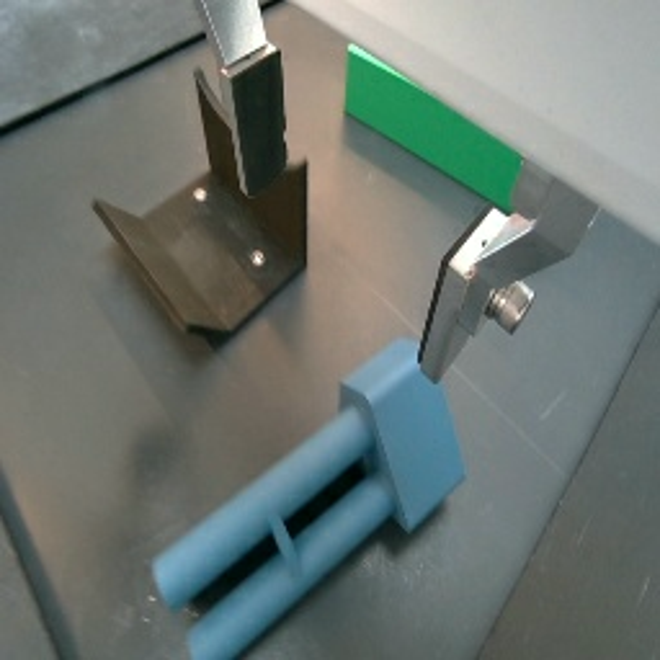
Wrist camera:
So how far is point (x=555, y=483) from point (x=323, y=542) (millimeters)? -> around 150 mm
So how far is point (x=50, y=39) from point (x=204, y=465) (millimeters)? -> around 373 mm
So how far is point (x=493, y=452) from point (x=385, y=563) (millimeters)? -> around 89 mm
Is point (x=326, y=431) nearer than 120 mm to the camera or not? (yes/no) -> no
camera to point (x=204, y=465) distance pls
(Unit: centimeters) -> around 24.3 cm
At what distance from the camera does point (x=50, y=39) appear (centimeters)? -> around 39.5 cm
